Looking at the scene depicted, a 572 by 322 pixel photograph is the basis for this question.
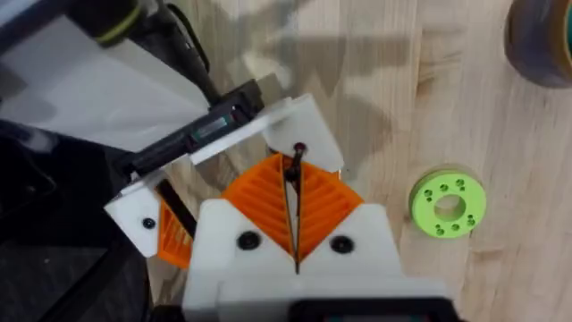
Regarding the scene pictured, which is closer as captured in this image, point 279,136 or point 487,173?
point 279,136

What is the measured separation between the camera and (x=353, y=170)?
0.412 meters

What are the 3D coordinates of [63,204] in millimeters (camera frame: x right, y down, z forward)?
(-981, 210, 1417)

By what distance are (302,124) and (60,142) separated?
1.469 meters

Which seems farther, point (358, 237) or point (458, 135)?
point (458, 135)

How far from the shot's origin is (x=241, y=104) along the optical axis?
198 mm

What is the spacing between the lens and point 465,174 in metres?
0.389

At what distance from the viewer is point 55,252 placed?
150.7cm

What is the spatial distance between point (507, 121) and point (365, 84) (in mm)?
173

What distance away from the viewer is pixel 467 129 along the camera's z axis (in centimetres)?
38.9

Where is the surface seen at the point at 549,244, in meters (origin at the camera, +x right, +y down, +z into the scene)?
(0.341, 0.117, 0.430)

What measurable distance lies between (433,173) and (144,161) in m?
0.330

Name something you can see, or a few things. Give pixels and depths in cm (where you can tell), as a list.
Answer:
- small dark screw (299, 148)
- bucket (541, 40): 29.4 cm

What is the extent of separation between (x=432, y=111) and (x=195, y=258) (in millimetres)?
340

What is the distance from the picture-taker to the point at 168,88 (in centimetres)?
16.3

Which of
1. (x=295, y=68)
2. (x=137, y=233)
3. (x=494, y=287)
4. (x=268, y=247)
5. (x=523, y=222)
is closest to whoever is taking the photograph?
(x=268, y=247)

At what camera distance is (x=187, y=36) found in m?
0.240

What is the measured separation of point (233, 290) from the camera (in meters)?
0.107
